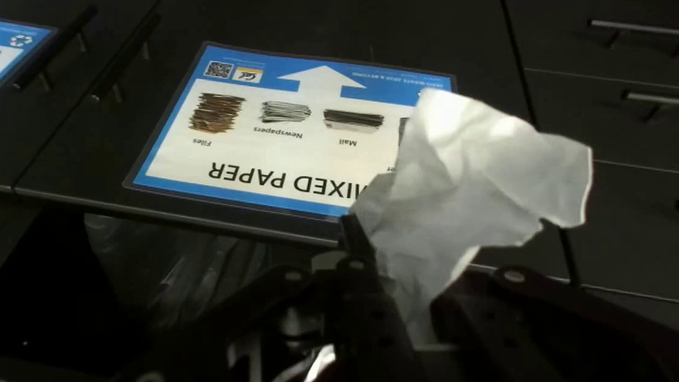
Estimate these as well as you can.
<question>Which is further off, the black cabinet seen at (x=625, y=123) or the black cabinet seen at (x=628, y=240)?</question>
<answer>The black cabinet seen at (x=625, y=123).</answer>
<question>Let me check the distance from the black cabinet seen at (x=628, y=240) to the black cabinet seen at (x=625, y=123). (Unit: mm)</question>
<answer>Approx. 157 millimeters.</answer>
